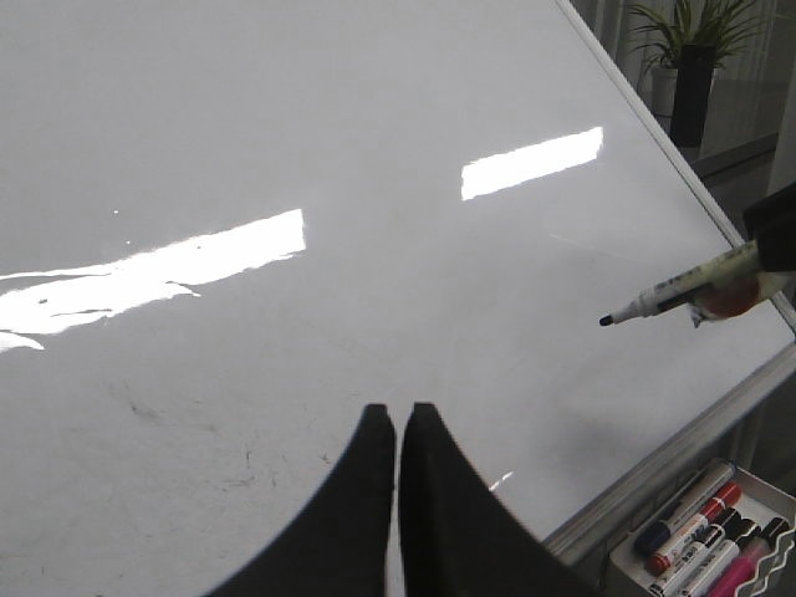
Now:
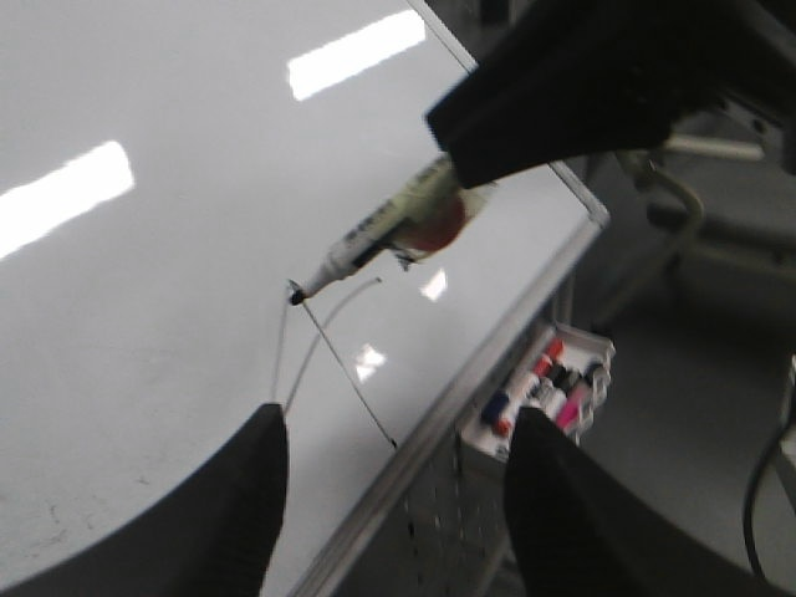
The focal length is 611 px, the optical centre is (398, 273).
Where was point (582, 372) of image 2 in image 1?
[762, 526]
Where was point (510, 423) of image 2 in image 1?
[670, 561]
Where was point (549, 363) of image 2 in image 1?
[721, 508]
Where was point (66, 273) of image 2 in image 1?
[303, 258]
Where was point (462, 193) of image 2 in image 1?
moved
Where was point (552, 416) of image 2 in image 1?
[720, 567]
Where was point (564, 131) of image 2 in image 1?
moved
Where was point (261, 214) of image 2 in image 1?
[469, 255]
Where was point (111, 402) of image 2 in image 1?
[314, 377]
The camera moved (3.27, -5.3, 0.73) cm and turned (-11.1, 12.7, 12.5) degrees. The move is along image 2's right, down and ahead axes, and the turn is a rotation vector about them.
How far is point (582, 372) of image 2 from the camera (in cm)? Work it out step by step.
In image 1: (762, 526)
Lens distortion: small
Without the rotation = (762, 526) rotated by (11.1, -12.7, -12.5) degrees = (613, 321)
Disparity in y = 321 − 372 = -51 px
Pixels from centre = 321 − 273 = 48 px
Depth = (focal length × move down − pixels from centre × move ahead) / disparity = (611 × (-5.3) − 48 × 0.73) / (-51) = (-3238.3 − 35.04) / (-51) = -3273.34 / (-51) = 64.2 cm
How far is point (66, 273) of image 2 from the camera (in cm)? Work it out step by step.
In image 1: (303, 258)
Lens distortion: small
Without the rotation = (303, 258) rotated by (11.1, -12.7, -12.5) degrees = (139, 172)
Disparity in y = 172 − 273 = -101 px
Pixels from centre = 172 − 273 = -101 px
Depth = (focal length × move down − pixels from centre × move ahead) / disparity = (611 × (-5.3) − (-101) × 0.73) / (-101) = (-3238.3 − (-73.73)) / (-101) = -3164.57 / (-101) = 31.3 cm
